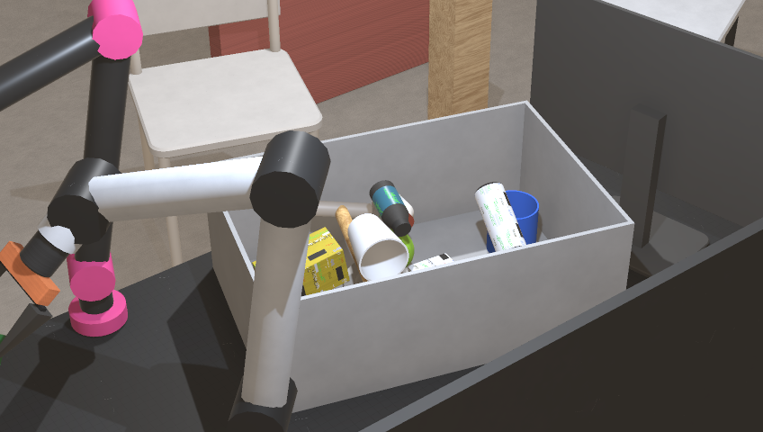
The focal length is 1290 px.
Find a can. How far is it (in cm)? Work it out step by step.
Pixel: (498, 216)
Opposite edges: (485, 222), (512, 211)
Apparent size = sqrt((512 - 485)^2 + (222 - 211)^2) = 29 px
True size ≈ 4.9 cm
Depth = focal length * true size / apparent size = 1290 * 4.9 / 29 = 218.0 cm
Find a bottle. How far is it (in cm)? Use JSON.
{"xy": [390, 207], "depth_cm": 215.3}
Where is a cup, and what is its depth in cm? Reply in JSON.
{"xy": [379, 254], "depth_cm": 213.0}
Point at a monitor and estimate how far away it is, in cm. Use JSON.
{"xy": [653, 117], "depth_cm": 217.2}
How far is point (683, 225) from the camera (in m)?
2.38
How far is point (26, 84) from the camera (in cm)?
182.3
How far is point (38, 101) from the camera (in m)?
4.22
